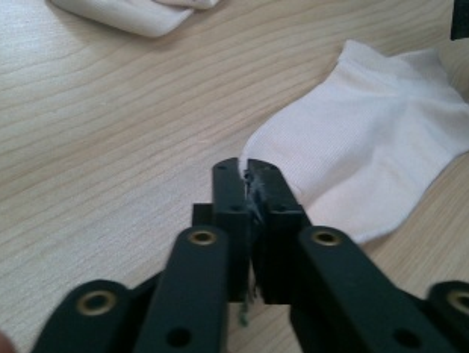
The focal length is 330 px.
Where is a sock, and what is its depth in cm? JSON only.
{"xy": [360, 143], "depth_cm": 15.6}
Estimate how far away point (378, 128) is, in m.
0.167
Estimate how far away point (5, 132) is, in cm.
12.1
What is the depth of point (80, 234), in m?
0.110
